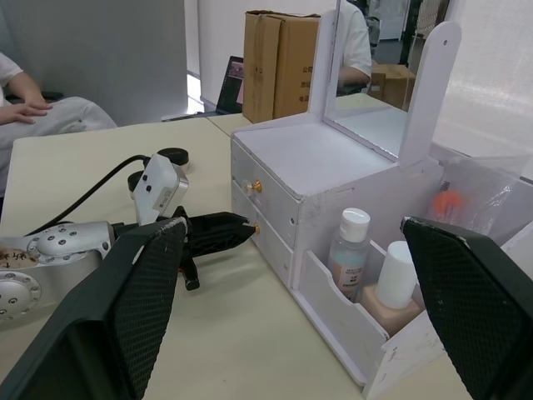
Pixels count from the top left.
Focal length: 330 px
- Which way, right or left, should you tell someone standing behind the camera and facing the same way to turn so the beige bottle near (387, 300) is straight ahead?
- Right.
- If the camera were level and pointing due south, would the beige bottle near (387, 300) be toward the west or east?
- West.
